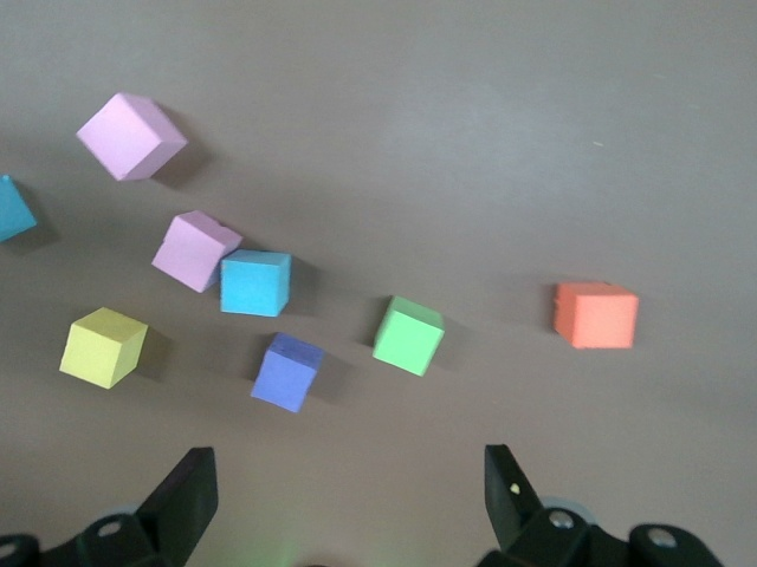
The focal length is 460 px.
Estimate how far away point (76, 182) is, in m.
0.524
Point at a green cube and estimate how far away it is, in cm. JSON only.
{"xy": [409, 337], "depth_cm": 49.7}
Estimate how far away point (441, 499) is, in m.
0.622
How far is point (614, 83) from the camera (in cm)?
47.6
